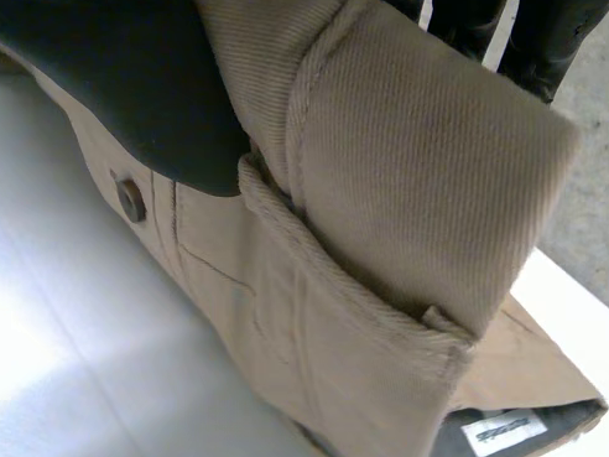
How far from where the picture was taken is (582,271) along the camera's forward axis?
56.3 cm

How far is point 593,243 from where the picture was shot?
1.811ft

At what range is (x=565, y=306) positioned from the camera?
490 mm

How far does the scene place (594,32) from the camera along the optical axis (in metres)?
0.522

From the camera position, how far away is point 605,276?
54.8cm

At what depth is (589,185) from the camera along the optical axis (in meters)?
0.547

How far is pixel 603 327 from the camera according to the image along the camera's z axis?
496 mm

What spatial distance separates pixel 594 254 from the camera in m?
0.553
